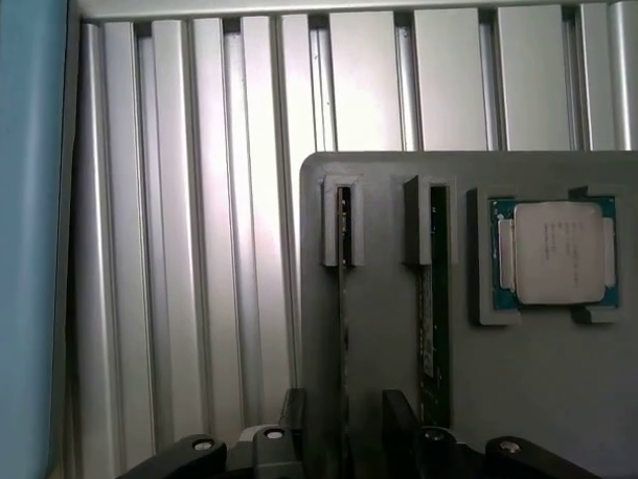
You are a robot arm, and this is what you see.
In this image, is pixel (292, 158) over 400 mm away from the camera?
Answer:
no
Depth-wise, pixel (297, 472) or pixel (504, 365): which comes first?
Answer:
pixel (297, 472)
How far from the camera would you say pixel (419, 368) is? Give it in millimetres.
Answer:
179 mm
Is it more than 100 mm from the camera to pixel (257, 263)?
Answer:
yes
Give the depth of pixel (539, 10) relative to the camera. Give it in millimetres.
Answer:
196 mm
